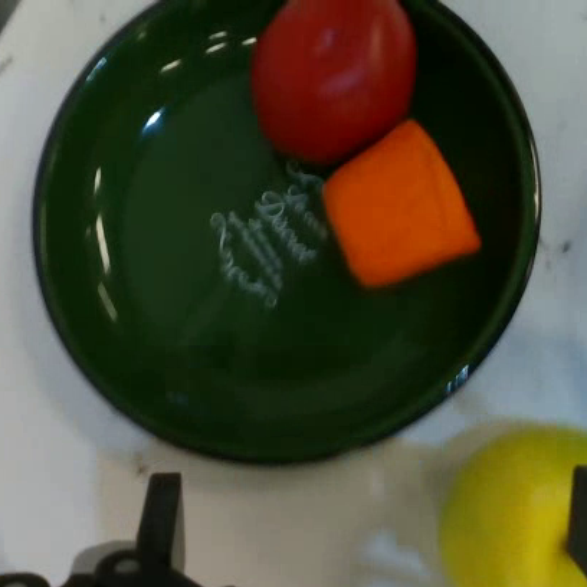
The width across the orange chunk at column 402, row 206 works out to 5 centimetres.
Seen from the camera, the orange chunk at column 402, row 206 lies at a depth of 35 centimetres.
When the green plate at column 170, row 288 and the yellow-green apple at column 507, row 534 are compared by distance to the camera, the closer is the yellow-green apple.
